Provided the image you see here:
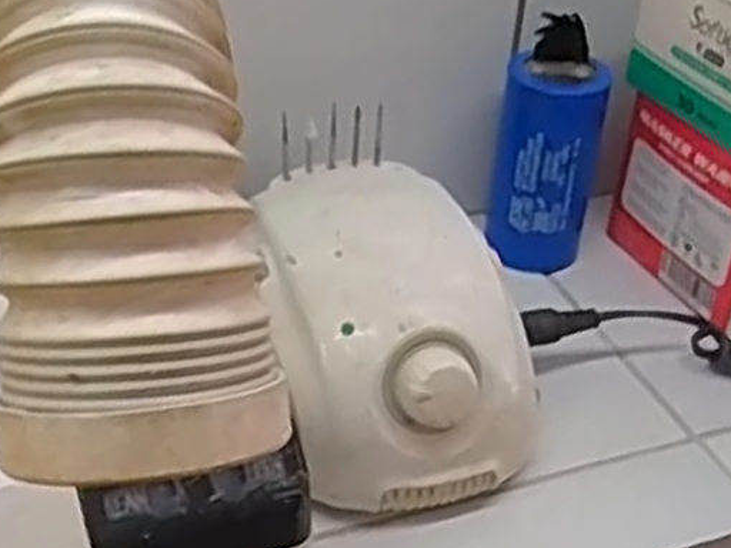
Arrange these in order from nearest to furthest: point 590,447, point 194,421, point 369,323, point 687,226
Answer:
point 194,421 < point 369,323 < point 590,447 < point 687,226

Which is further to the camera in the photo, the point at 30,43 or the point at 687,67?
the point at 687,67

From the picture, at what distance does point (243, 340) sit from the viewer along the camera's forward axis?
236mm

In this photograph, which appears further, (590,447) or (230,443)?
(590,447)

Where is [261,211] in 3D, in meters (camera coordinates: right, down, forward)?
(-0.042, -0.025, 0.464)

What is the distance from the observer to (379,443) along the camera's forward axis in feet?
1.33

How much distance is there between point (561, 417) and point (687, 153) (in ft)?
0.48

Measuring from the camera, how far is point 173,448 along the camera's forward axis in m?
0.22

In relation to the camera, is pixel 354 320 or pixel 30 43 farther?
pixel 354 320

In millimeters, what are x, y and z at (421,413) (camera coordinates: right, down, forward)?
(20, 50, 401)

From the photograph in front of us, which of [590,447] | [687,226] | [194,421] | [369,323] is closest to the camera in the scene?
[194,421]

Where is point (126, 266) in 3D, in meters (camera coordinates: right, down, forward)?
(-0.047, -0.001, 0.223)

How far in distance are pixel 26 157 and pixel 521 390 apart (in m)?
0.26

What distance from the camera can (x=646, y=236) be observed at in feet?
1.89

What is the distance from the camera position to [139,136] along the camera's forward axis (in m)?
0.22

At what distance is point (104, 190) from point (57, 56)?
28 mm

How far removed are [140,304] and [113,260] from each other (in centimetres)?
1.0

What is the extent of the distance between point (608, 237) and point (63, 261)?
419mm

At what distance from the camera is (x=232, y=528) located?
35.9 cm

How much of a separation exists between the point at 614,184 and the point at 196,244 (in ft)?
1.31

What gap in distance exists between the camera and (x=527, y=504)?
43.6 centimetres

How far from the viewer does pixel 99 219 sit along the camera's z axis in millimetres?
222

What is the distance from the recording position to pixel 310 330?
1.362ft
